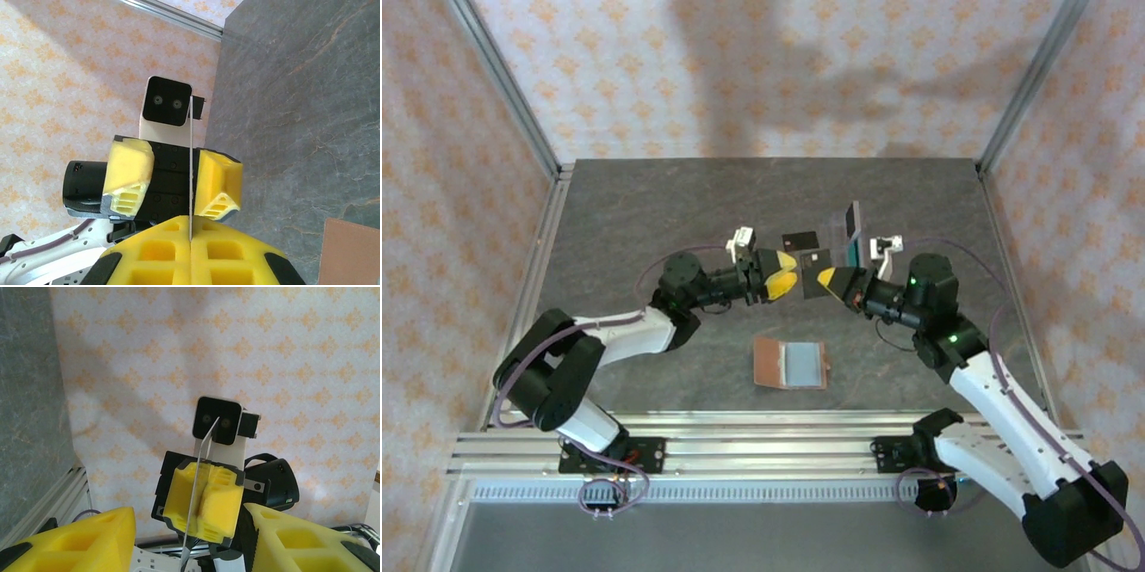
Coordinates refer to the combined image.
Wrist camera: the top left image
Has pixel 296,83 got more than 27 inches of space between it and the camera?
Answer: nope
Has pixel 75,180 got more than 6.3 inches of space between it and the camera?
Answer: yep
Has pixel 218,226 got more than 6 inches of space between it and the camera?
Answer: nope
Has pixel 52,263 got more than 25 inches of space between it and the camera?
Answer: nope
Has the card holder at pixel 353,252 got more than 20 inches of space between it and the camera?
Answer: nope
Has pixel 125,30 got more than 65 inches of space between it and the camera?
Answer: nope
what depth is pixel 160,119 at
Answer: about 8.4 inches
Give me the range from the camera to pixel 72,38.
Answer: about 28.4 inches
